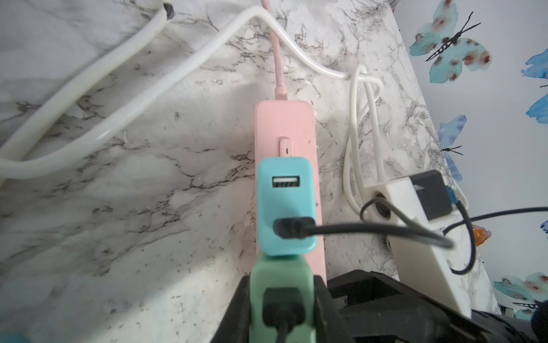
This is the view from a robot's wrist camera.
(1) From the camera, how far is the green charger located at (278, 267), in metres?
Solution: The green charger located at (278, 267) sits about 0.072 metres away.
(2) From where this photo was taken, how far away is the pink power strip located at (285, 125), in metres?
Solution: 0.120 metres, roughly.
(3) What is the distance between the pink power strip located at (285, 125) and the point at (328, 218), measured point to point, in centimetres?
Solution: 11.4 centimetres
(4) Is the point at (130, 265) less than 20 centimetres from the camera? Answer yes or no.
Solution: Yes
